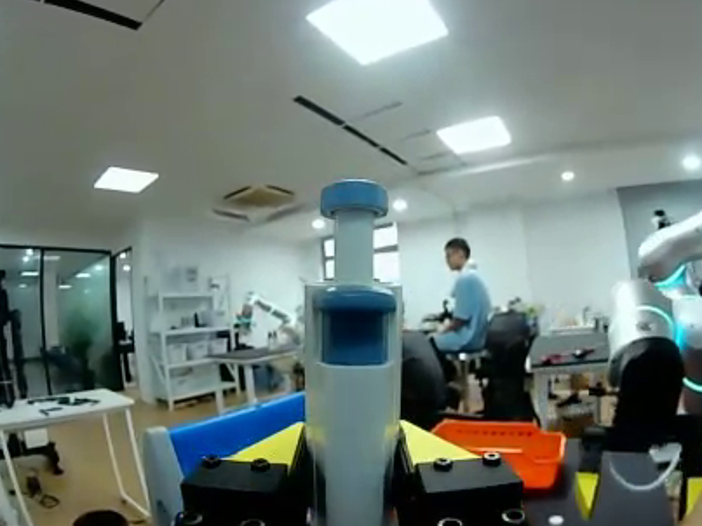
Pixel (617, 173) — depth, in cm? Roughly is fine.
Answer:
383 centimeters
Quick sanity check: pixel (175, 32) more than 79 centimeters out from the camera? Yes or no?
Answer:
yes
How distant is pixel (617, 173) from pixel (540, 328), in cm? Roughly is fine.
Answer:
248 centimeters
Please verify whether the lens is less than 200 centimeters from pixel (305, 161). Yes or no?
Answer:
no
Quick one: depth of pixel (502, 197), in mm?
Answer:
5003 millimeters
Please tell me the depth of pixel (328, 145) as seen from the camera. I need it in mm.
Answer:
3336 millimeters
